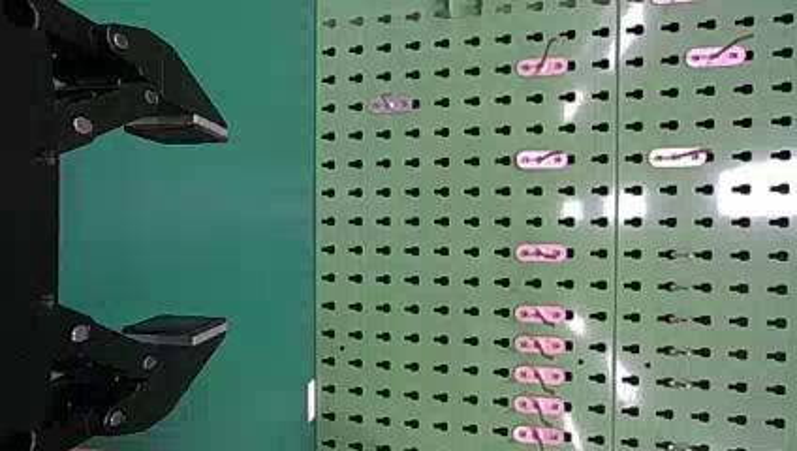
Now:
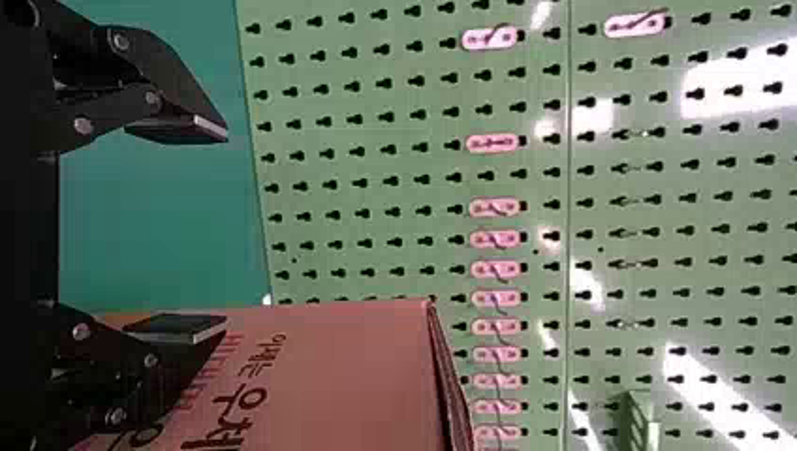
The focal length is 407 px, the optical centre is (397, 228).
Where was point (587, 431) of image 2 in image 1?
out of view
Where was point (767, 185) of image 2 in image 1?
out of view
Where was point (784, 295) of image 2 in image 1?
out of view
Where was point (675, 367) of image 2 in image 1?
out of view
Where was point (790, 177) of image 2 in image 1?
out of view
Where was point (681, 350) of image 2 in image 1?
out of view
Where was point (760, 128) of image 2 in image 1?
out of view
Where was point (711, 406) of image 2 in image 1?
out of view
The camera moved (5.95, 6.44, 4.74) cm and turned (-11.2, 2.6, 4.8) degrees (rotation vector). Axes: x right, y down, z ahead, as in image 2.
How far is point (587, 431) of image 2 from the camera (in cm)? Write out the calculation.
Match in image 1: out of view, so can't triangulate
Depth ≈ 65.6 cm
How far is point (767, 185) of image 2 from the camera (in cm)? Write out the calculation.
Match in image 1: out of view, so can't triangulate
Depth ≈ 53.8 cm
